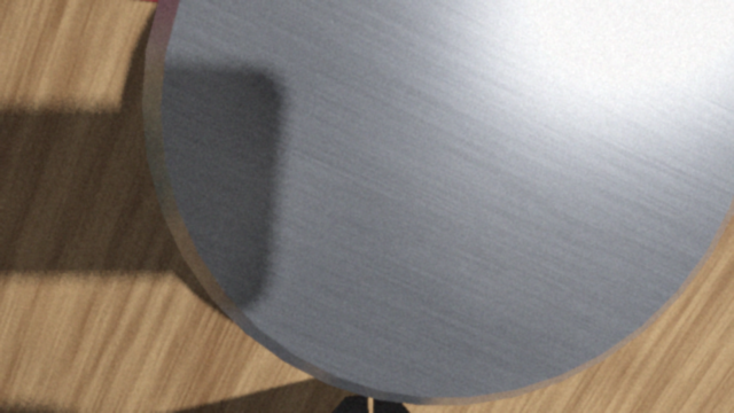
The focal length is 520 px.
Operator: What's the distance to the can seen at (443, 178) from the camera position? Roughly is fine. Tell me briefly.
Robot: Around 7 centimetres.
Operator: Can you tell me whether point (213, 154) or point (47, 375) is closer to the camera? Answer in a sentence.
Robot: Point (213, 154) is closer.
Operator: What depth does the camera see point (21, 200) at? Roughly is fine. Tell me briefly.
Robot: Maybe 11 centimetres.
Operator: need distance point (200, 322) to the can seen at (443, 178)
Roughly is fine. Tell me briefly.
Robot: 7 centimetres or so.
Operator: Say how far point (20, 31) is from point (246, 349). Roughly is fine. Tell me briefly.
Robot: Close to 8 centimetres.
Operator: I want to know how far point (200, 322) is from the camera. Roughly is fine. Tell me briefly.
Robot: Looks like 11 centimetres.
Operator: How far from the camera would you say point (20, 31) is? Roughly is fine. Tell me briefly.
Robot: Maybe 10 centimetres.
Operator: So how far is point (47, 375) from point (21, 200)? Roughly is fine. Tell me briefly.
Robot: Roughly 4 centimetres in a straight line.
